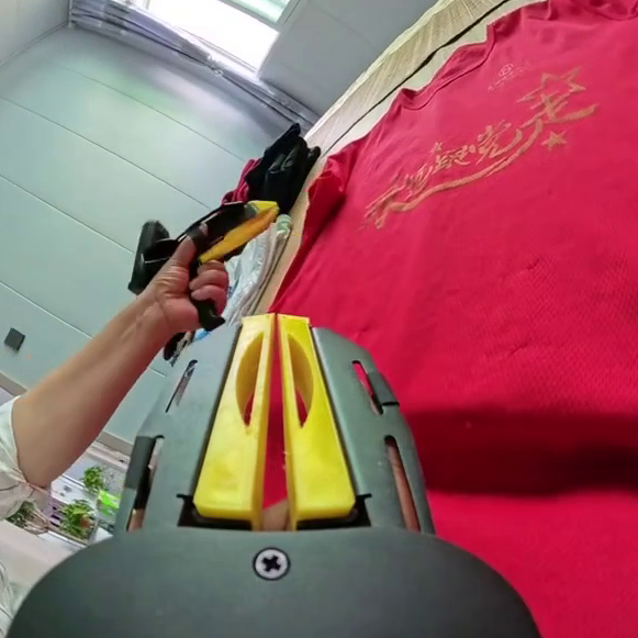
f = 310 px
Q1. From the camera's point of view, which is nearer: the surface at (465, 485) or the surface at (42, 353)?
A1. surface at (465, 485)

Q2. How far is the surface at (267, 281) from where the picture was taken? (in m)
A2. 0.69

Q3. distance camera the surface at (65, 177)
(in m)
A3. 1.57

